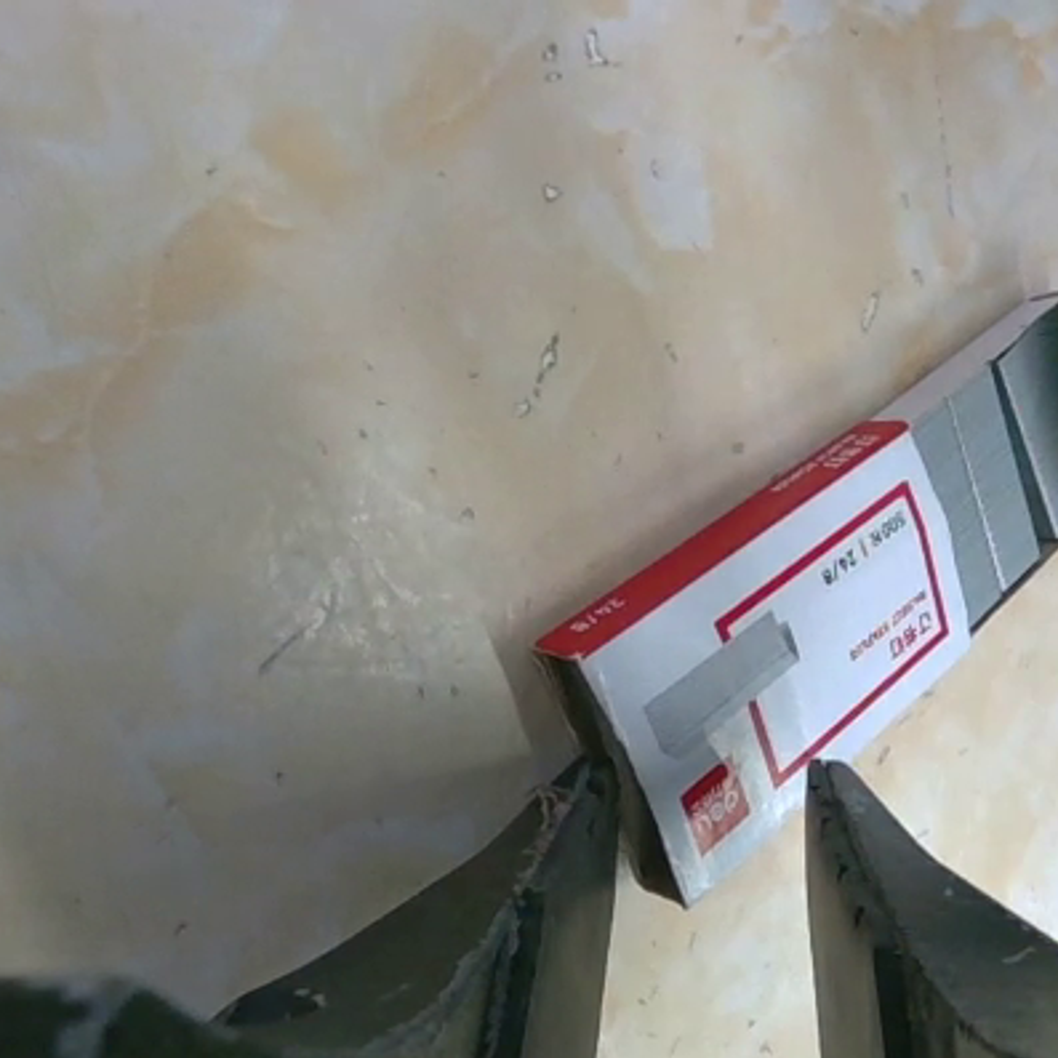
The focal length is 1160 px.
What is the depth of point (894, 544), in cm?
16.9
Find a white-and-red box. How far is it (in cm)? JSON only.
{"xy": [763, 646], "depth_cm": 15.4}
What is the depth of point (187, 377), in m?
0.114
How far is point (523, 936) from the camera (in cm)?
8.9
